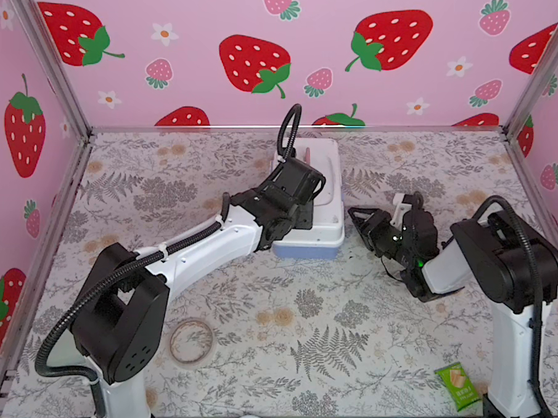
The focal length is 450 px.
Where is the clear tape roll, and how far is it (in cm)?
(190, 340), 88.2 cm
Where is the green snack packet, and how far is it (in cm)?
(462, 393), 80.1 cm
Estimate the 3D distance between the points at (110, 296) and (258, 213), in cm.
22.1
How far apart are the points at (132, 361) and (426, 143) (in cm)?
95.7
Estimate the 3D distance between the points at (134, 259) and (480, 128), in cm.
110.3
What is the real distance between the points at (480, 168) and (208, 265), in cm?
86.3
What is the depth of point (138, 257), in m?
0.51
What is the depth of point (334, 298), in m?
0.93
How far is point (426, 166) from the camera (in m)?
1.16
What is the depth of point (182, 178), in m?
1.14
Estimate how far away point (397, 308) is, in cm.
91.8
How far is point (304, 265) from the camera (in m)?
0.98
